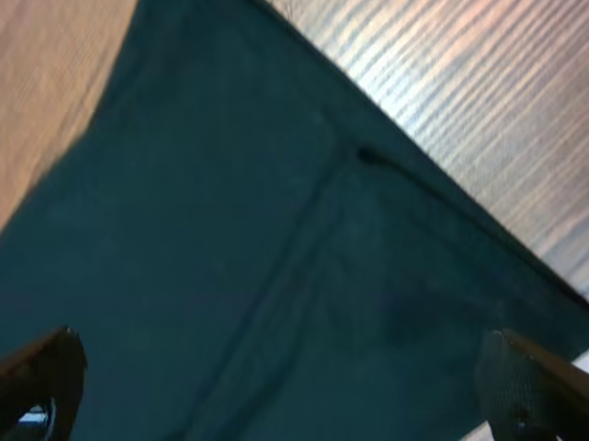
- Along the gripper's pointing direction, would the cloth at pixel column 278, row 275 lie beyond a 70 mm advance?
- yes
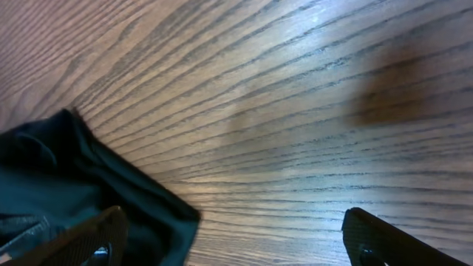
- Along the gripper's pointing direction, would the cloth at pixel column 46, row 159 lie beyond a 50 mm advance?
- yes
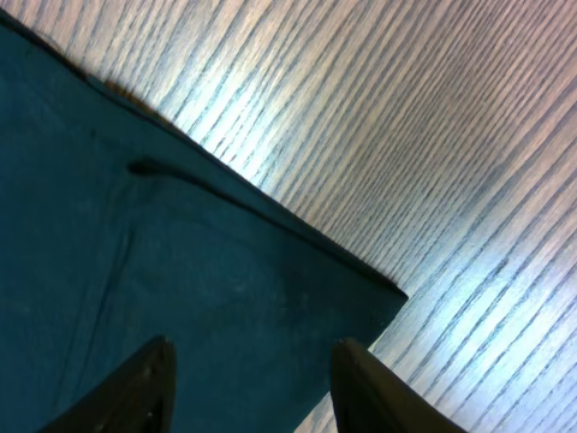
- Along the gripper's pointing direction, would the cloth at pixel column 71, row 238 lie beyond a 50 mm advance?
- yes
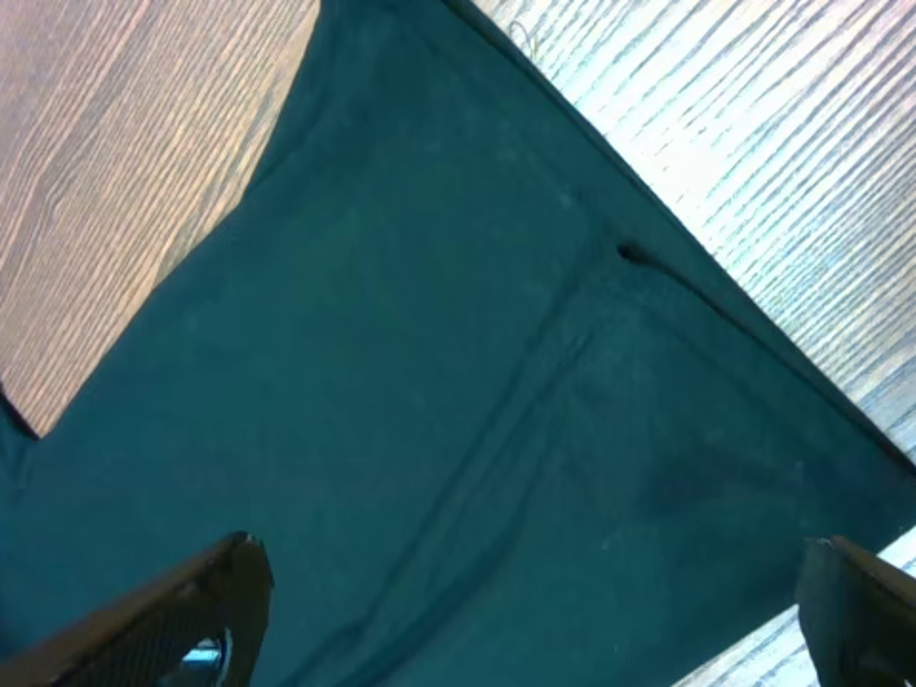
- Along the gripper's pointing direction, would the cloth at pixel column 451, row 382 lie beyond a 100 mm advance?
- yes
